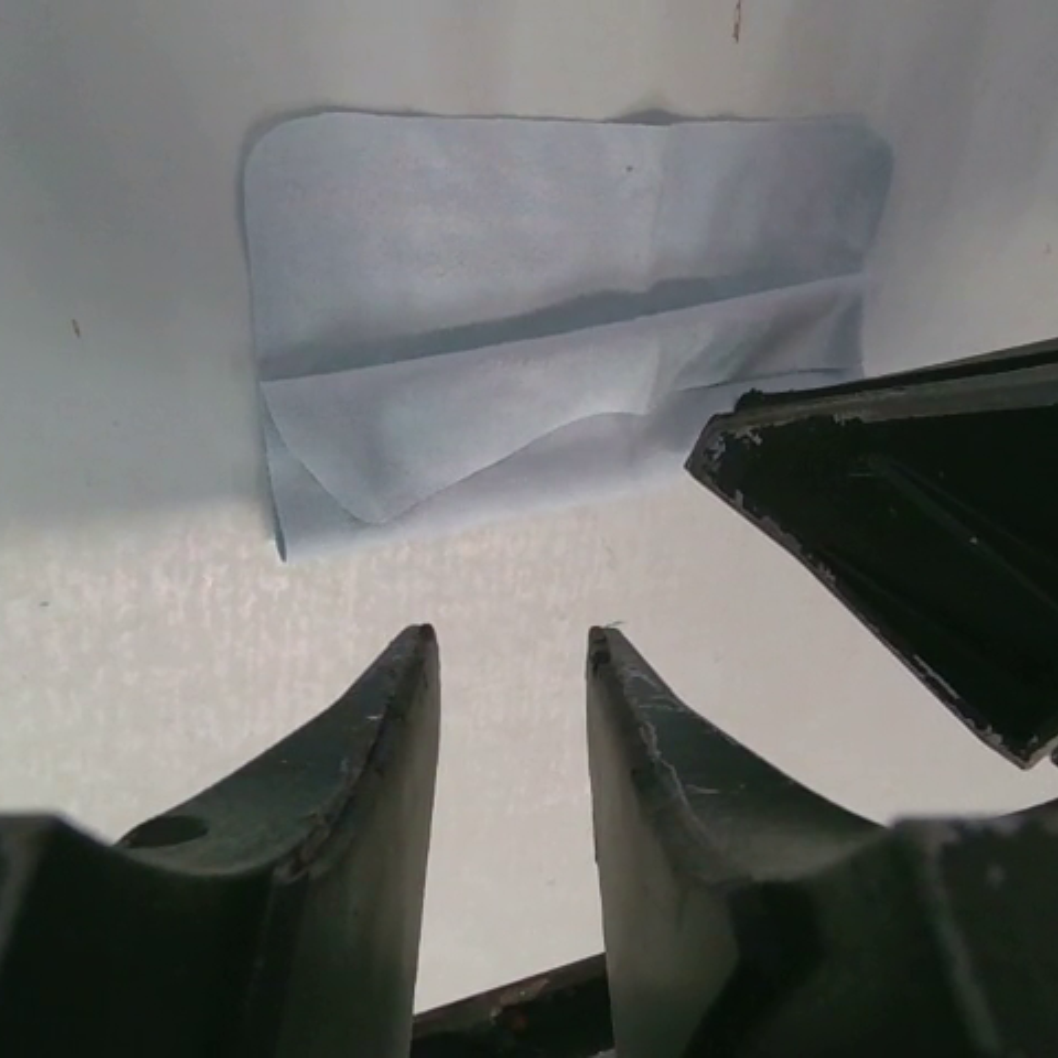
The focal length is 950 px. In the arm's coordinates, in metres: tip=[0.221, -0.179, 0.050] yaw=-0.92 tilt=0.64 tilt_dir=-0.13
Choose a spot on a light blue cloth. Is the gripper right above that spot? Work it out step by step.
Light blue cloth: at (538, 285)
Going straight down, the gripper lands at: (408, 541)
Gap right in the image: about 0.028 m
Gap up in the image: about 0.047 m
Image right, in the arm's axes = (cos(yaw), sin(yaw)) = (cos(-0.92), sin(-0.92)) = (0.606, -0.796)
Image up, in the arm's axes = (-sin(yaw), cos(yaw)) = (0.796, 0.606)
Move = gap right * image right + gap up * image up = 0.028 * (0.606, -0.796) + 0.047 * (0.796, 0.606) = (0.054, 0.006) m
Goal = tip + move = (0.221, -0.179) + (0.054, 0.006) = (0.275, -0.173) m
Length of the move = sqrt(0.054^2 + 0.006^2) = 0.054 m
Lined up (within 0.02 m)? 0.054 >= 0.02, so no
